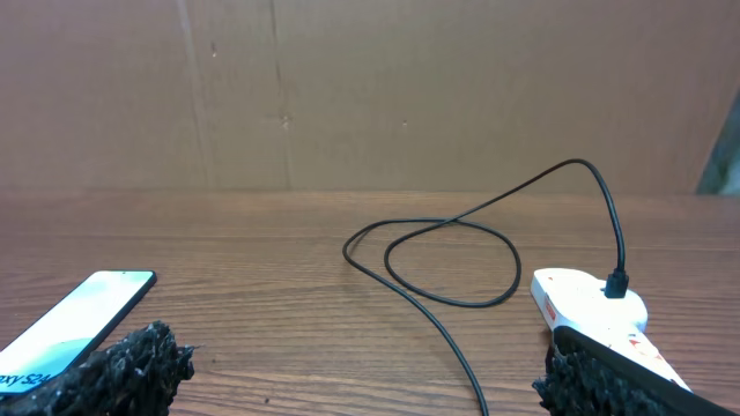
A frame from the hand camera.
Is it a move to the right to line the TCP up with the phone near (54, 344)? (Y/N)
N.

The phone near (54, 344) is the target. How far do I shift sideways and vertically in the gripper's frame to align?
27.7 centimeters left, 17.7 centimeters down.

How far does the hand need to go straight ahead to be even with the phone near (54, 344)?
17.4 centimeters.

